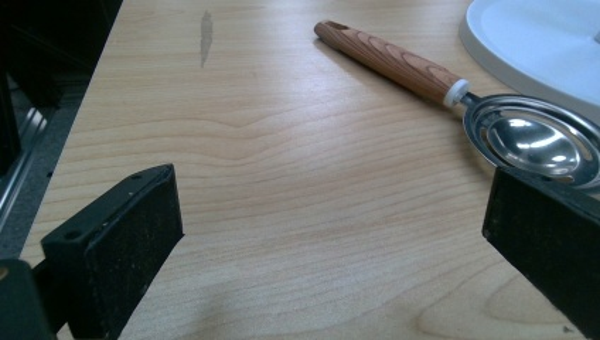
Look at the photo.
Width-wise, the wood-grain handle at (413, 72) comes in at 1.8 centimeters.
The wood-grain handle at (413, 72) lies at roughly 18.7 centimeters from the camera.
